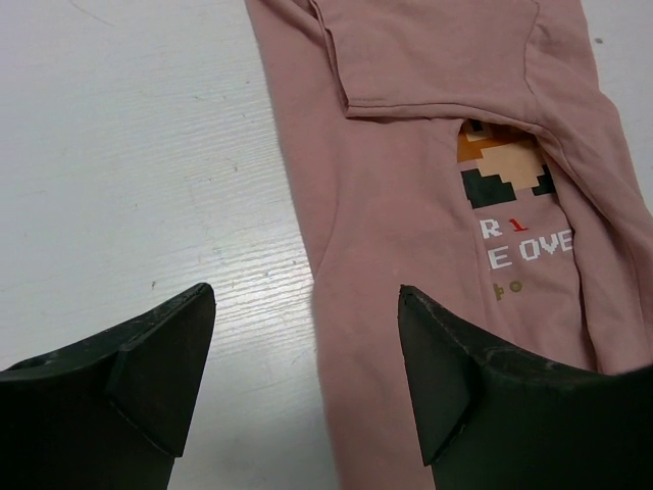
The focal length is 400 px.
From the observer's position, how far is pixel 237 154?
10.49 inches

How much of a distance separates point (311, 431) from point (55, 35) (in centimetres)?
31.5

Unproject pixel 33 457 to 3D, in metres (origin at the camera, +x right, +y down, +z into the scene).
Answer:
(-0.044, 0.032, 0.061)

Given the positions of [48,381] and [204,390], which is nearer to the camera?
[48,381]

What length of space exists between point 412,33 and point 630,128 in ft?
0.595

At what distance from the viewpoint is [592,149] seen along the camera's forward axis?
253 millimetres

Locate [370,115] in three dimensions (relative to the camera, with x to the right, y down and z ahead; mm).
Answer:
(35, -90, 270)

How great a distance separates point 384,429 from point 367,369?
3.4cm

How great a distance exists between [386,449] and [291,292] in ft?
0.343

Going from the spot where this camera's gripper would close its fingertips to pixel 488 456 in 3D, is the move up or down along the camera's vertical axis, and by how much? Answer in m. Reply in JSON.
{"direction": "down", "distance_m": 0.020}

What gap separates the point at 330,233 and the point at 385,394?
0.101 meters

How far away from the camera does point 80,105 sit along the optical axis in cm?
26.5

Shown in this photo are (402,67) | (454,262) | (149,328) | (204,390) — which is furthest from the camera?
(402,67)

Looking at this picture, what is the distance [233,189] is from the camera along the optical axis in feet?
0.853

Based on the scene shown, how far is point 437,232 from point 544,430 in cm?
21.1

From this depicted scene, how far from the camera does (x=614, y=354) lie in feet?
0.795

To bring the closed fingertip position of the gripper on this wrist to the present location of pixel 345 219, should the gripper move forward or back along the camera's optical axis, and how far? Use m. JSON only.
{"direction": "forward", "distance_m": 0.103}

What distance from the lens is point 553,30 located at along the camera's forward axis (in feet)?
0.986

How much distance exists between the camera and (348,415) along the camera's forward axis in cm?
22.8

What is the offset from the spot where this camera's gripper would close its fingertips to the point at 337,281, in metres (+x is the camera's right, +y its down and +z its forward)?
(0.016, 0.003, 0.093)

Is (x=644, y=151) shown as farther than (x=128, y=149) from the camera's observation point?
Yes

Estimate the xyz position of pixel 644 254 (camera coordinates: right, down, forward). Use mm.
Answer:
(203, 4, 247)

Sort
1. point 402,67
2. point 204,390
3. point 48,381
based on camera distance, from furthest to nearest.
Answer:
point 402,67, point 204,390, point 48,381

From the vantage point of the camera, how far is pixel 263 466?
0.220m

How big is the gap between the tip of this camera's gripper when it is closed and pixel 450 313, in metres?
0.057

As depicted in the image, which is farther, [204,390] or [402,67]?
[402,67]

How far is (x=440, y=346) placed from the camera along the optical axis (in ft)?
0.315
